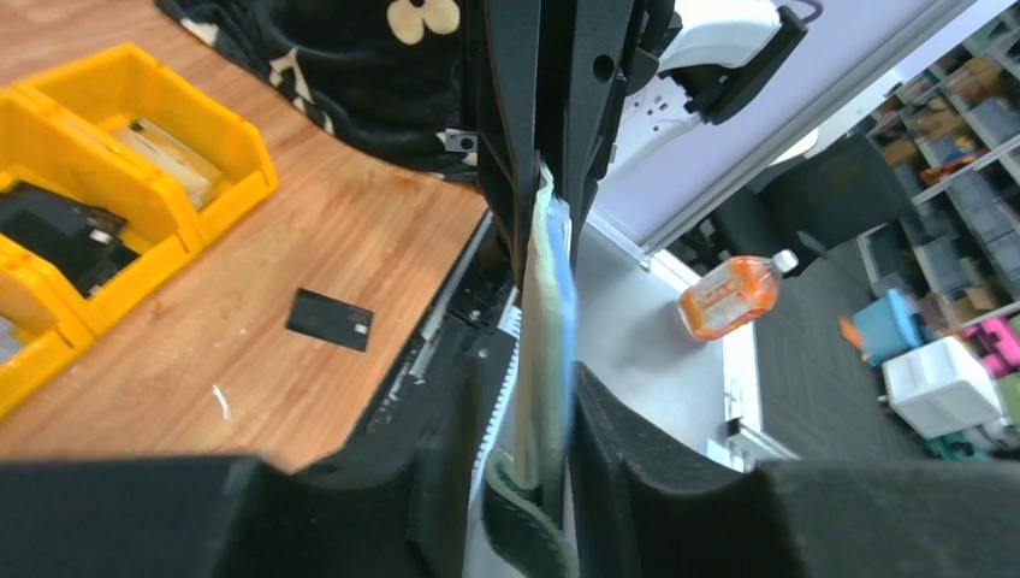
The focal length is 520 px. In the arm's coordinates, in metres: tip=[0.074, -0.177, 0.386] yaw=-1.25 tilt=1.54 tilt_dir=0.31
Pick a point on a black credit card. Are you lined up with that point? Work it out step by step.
Black credit card: pixel (331, 319)
Going straight down, the gripper lands at: (270, 566)
Offset right in the image ≈ -0.008 m (measured parallel to the ground, though from here the point appears right of the landing spot)
Offset up in the image ≈ 0.238 m
Image right, in the arm's axes = (cos(yaw), sin(yaw)) = (cos(-1.25), sin(-1.25)) = (0.315, -0.949)
Image up, in the arm's axes = (-sin(yaw), cos(yaw)) = (0.949, 0.315)
Move = offset right * image right + offset up * image up = -0.008 * (0.315, -0.949) + 0.238 * (0.949, 0.315) = (0.223, 0.083) m
Target = tip + move = (0.074, -0.177) + (0.223, 0.083) = (0.297, -0.094) m
Length of the move = sqrt(0.223^2 + 0.083^2) = 0.238 m
Lined up (within 0.02 m)? 0.238 >= 0.02, so no
